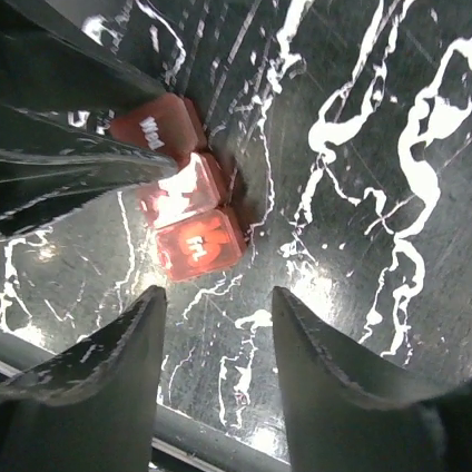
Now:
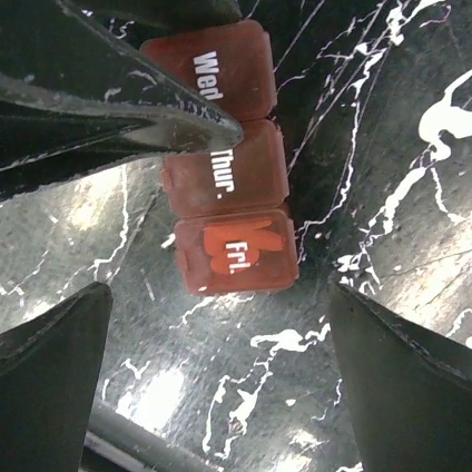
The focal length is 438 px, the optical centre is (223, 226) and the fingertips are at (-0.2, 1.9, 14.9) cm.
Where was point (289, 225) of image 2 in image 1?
[230, 222]
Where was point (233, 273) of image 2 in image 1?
[197, 260]
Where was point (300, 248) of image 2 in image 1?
[251, 245]
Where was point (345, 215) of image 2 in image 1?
[277, 215]
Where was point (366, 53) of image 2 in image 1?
[261, 103]
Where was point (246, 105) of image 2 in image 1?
[179, 146]
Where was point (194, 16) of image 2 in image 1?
[134, 99]
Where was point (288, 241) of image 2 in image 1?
[231, 232]
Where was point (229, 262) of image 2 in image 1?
[192, 252]
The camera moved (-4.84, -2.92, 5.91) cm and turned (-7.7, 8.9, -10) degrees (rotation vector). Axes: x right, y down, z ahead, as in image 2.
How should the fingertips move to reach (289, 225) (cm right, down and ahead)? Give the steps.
In image 1: (230, 222)
Lens distortion: small
Corrected for the turn = (230, 222) rotated by (7.7, -8.9, 10) degrees = (167, 158)
Parallax in x = 167 - 289 = -122 px
Pixels from centre = 167 - 223 = -56 px
Depth = (focal length * move right - pixels from centre * move ahead) / parallax = (438 * (-4.84) - (-56) * 5.91) / (-122) = (-2119.92 - (-330.96)) / (-122) = -1788.96 / (-122) = 14.7 cm
Right of the camera = (x - centre x) * depth / focal length = (289 - 223) * 14.7 / 438 = 2.2 cm
Down from the camera = (y - centre y) * depth / focal length = (225 - 226) * 14.7 / 438 = 0.0 cm
Offset = (right, down, depth) - fingertips = (2.2, 0.0, 14.7) - (-0.2, 1.9, 14.9) = (2.4, -1.9, -0.2) cm
Would the fingertips close on that exact spot? maybe
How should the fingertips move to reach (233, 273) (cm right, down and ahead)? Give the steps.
In image 1: (197, 260)
Lens distortion: small
Corrected for the turn = (197, 260) rotated by (7.7, -8.9, 10) degrees = (127, 190)
Parallax in x = 127 - 233 = -106 px
Pixels from centre = 127 - 223 = -96 px
Depth = (focal length * move right - pixels from centre * move ahead) / parallax = (438 * (-4.84) - (-96) * 5.91) / (-106) = (-2119.92 - (-567.36)) / (-106) = -1552.56 / (-106) = 14.6 cm
Right of the camera = (x - centre x) * depth / focal length = (233 - 223) * 14.6 / 438 = 0.3 cm
Down from the camera = (y - centre y) * depth / focal length = (273 - 226) * 14.6 / 438 = 1.6 cm
Offset = (right, down, depth) - fingertips = (0.3, 1.6, 14.6) - (-0.2, 1.9, 14.9) = (0.5, -0.3, -0.3) cm
Would the fingertips close on that exact spot? yes
